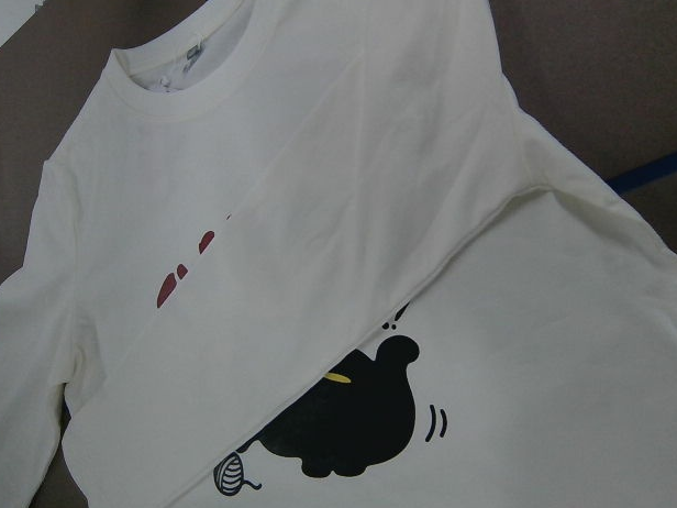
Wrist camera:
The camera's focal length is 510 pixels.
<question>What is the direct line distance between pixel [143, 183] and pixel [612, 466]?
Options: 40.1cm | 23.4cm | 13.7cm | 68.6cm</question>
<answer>40.1cm</answer>
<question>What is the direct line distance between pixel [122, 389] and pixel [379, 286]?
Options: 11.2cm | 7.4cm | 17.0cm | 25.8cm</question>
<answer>25.8cm</answer>
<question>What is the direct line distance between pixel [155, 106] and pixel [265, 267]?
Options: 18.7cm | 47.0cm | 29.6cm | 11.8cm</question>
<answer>18.7cm</answer>
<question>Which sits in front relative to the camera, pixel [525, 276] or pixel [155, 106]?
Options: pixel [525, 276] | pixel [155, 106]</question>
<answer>pixel [525, 276]</answer>
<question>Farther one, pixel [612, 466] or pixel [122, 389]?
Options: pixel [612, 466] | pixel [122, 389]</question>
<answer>pixel [122, 389]</answer>
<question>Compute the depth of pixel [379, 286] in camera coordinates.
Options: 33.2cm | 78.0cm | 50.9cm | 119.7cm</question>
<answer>33.2cm</answer>
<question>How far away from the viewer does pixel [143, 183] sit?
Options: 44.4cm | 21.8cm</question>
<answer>44.4cm</answer>
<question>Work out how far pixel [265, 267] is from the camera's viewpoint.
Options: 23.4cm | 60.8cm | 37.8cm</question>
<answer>37.8cm</answer>
